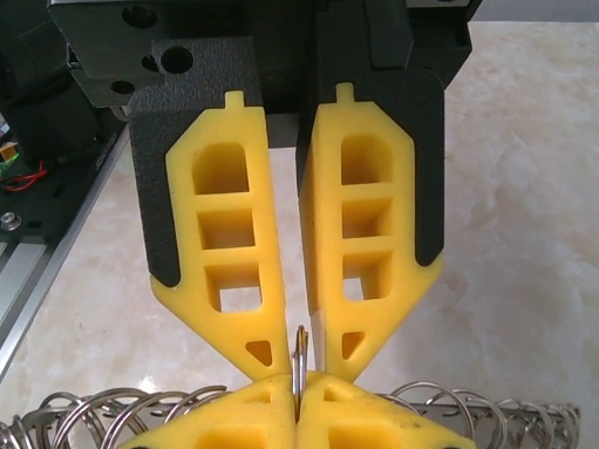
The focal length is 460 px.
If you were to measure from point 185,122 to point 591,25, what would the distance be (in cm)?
58.3

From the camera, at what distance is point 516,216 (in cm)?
32.9

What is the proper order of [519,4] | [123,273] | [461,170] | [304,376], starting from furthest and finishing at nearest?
[519,4]
[461,170]
[123,273]
[304,376]

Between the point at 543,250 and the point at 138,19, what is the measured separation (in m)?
0.296

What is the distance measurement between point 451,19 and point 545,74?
40.0 cm

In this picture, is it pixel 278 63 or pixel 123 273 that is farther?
pixel 123 273

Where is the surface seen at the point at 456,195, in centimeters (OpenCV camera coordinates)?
(11.7, -2.2, 34.5)

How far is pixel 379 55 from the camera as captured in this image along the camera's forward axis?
0.093 m

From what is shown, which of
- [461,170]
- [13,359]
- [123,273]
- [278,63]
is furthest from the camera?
[461,170]

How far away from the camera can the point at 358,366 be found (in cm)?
9.6

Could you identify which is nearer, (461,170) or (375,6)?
(375,6)

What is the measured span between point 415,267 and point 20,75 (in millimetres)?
297

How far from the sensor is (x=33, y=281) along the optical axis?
0.305m

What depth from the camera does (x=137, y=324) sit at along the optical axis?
0.920 feet

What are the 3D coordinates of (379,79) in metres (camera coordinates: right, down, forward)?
(0.016, -0.029, 0.093)

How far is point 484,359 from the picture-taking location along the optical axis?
0.850 feet

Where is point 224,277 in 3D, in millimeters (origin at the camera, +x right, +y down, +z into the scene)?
(-16, 11, 98)

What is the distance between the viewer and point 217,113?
0.090 meters

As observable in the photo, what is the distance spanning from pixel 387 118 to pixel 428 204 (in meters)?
0.020

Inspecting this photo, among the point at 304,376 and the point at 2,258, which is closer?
the point at 304,376

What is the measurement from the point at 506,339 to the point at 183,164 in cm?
24.1

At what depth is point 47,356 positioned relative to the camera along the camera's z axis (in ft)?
0.880

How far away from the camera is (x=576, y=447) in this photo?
8.66 inches
